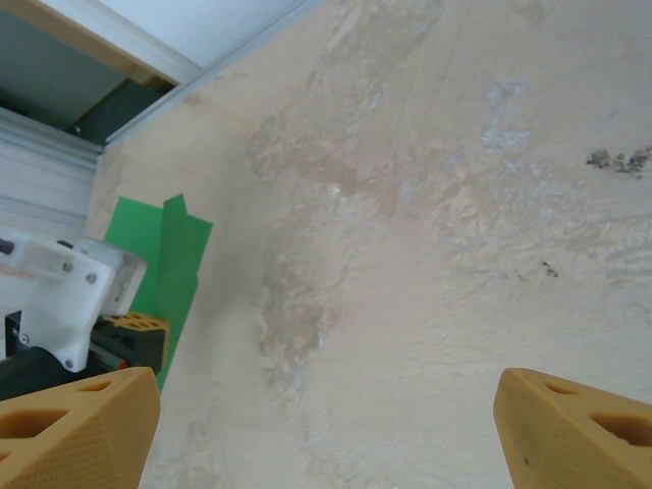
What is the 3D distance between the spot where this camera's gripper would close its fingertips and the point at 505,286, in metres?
0.201

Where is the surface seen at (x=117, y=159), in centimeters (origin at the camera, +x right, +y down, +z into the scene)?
(-37.2, -14.9, 72.0)

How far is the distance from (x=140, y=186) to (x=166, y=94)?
156 mm

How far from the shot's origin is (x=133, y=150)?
683 mm

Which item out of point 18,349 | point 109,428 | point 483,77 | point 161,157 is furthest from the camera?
point 161,157

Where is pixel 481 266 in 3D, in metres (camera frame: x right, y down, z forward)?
(0.107, 0.016, 0.270)

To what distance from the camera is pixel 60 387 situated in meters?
0.081

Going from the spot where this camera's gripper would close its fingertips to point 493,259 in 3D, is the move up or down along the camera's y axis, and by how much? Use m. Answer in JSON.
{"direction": "up", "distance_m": 0.022}

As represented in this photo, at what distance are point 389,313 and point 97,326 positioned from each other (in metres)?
0.206

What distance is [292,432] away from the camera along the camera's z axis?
0.338 meters

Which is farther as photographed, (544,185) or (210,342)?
(210,342)

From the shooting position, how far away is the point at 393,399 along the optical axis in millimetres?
288

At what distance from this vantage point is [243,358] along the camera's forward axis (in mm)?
395

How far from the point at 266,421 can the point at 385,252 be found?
187 mm

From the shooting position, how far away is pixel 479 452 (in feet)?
0.805

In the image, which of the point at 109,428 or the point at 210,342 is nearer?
the point at 109,428

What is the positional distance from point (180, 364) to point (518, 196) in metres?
0.391

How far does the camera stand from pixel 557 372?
0.752ft

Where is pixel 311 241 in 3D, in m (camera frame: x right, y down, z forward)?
(-0.012, 0.000, 0.374)

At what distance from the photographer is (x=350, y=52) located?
39.6cm

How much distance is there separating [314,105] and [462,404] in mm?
307

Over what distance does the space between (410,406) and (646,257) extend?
0.169 m

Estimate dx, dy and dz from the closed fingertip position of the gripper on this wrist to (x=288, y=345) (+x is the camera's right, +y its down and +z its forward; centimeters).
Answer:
(-3.2, 6.0, 26.9)

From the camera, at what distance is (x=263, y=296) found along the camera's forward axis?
1.302 ft

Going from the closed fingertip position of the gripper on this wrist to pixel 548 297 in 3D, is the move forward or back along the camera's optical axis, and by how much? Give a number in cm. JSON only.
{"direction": "forward", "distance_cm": 14.7}

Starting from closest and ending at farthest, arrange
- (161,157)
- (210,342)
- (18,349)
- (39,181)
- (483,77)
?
(18,349) → (483,77) → (210,342) → (161,157) → (39,181)
